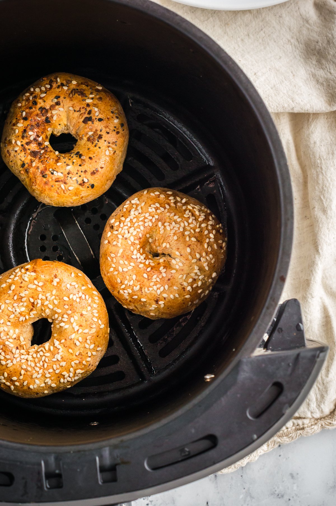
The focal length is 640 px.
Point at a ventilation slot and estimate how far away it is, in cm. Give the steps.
Position in the image: (181, 453)
Edge pixels: (146, 466), (217, 440)
Size in pixels = sqrt((217 - 146)^2 + (466 - 440)^2) = 76 px
Actual size ≈ 4.4 cm
Depth = focal length * actual size / size in pixels = 640 * 4.4 / 76 = 37.1 cm
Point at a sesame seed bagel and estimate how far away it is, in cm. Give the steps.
Position in the image: (162, 253)
Edge pixels: (140, 314), (183, 194)
Size in pixels = sqrt((183 - 140)^2 + (314 - 194)^2) = 127 px
Actual size ≈ 9.1 cm
Depth = focal length * actual size / size in pixels = 640 * 9.1 / 127 = 45.9 cm
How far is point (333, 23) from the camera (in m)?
0.487
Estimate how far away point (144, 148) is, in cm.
49.3
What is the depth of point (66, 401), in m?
0.472
